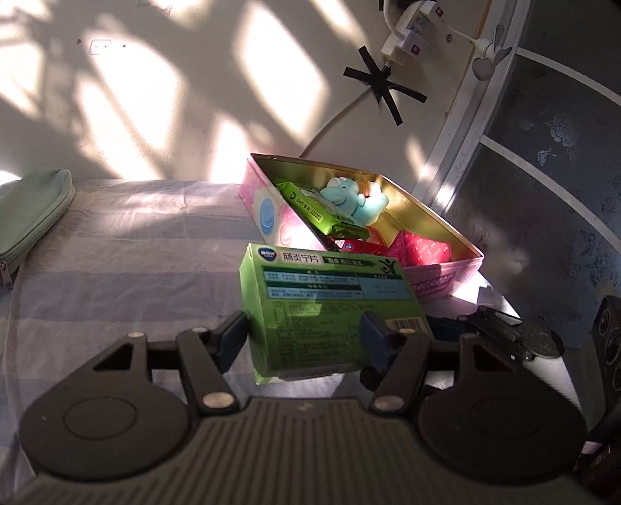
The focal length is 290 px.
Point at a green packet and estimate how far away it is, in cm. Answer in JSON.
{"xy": [335, 225], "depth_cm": 34.5}
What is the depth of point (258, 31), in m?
0.357
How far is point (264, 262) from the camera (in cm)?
15.5
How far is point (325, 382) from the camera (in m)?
0.231
